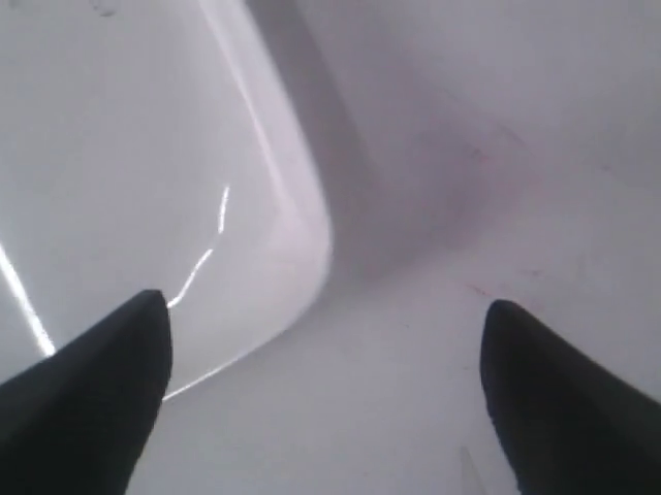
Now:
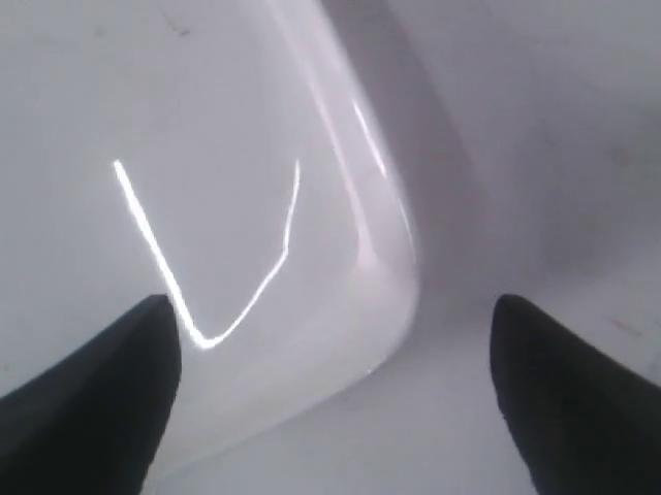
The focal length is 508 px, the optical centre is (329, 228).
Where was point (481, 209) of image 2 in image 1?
[377, 197]
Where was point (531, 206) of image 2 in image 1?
[415, 196]
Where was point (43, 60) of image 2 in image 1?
out of view
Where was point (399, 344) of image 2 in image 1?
[305, 311]
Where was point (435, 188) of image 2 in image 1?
[340, 177]
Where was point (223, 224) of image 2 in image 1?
[146, 201]
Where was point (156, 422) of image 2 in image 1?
on the gripper
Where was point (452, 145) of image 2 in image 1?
[356, 142]
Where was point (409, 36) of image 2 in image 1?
[323, 47]
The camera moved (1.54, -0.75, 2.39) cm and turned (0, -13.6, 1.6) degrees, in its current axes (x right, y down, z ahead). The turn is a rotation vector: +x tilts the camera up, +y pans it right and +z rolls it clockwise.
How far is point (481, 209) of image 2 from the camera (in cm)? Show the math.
Match in image 1: (377, 197)
Lens distortion: small
Corrected for the turn = (377, 197) rotated by (0, 13.6, -1.6) degrees = (503, 192)
Disparity in x = 503 − 481 = 22 px
Pixels from centre = 503 − 329 = 174 px
Depth = (focal length × move right − pixels from centre × move ahead) / disparity = (508 × 1.54 − 174 × 2.39) / 22 = (782.32 − 415.86) / 22 = 366.46 / 22 = 16.7 cm
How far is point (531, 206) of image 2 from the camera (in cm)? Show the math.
Match in image 1: (415, 196)
Lens distortion: small
Corrected for the turn = (415, 196) rotated by (0, 13.6, -1.6) degrees = (546, 189)
Disparity in y = 189 − 206 = -17 px
Pixels from centre = 189 − 228 = -39 px
Depth = (focal length × move down − pixels from centre × move ahead) / disparity = (508 × (-0.75) − (-39) × 2.39) / (-17) = (-381 − (-93.21)) / (-17) = -287.79 / (-17) = 16.9 cm
